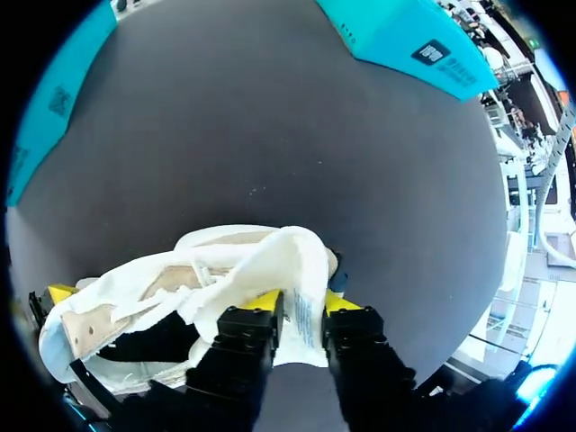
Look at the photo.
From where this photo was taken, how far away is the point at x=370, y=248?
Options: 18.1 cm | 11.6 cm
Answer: 18.1 cm
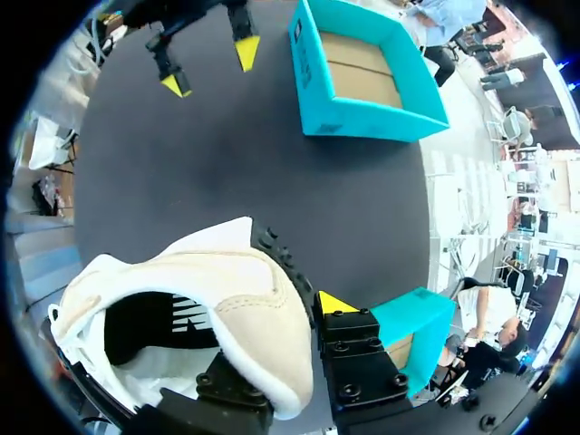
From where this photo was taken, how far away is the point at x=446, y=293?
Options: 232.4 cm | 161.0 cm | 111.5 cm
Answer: 161.0 cm
